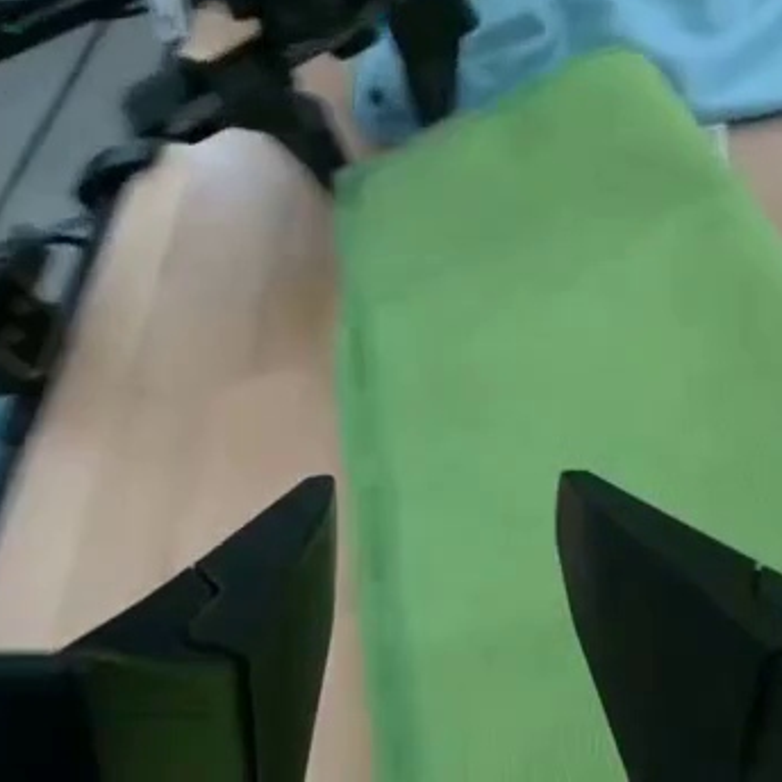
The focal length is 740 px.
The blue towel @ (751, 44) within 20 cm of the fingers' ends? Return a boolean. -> false
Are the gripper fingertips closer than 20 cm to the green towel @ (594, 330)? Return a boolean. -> true
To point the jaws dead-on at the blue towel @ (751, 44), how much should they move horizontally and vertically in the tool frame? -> 13.3 cm to the right and 7.6 cm up
